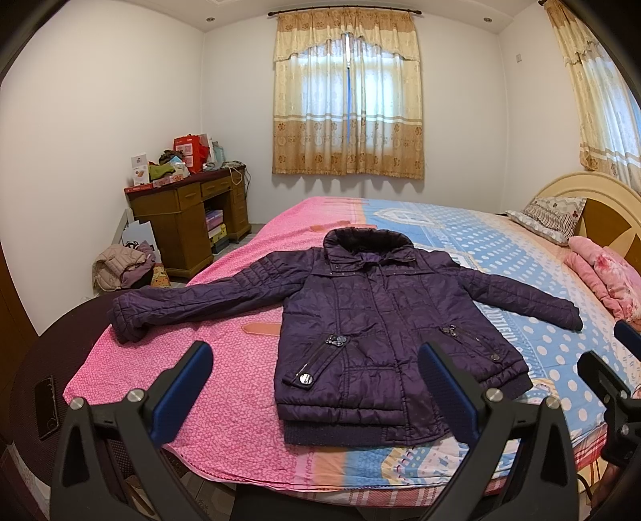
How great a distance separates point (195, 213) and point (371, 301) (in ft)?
5.154

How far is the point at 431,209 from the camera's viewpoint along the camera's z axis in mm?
1270

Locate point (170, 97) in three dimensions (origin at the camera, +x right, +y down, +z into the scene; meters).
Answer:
(-1.320, -1.628, 1.557)

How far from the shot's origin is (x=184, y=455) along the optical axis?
0.225m

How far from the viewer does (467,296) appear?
46.0 cm

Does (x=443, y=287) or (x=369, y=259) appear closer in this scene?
(x=443, y=287)

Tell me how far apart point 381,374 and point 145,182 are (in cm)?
189.1

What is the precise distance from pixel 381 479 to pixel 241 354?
28.2cm

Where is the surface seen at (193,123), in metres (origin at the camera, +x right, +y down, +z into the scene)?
(-1.234, -1.545, 1.989)

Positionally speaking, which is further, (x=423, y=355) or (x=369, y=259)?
(x=369, y=259)

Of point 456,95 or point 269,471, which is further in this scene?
point 456,95

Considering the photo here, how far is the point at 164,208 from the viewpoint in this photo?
1.434 metres

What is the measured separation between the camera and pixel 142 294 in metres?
0.394

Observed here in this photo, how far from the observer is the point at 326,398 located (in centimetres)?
27.2

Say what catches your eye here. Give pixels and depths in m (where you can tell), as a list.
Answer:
- dark purple quilted jacket (360, 317): 0.420 m
- bed (224, 401): 0.306 m
- phone (46, 404)
- wooden desk (192, 216): 1.590 m
- folded pink blanket (605, 276)
- pillow (549, 216)

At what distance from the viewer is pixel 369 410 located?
266 mm

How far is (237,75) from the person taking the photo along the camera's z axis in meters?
1.824

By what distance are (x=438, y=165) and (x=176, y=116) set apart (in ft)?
8.199
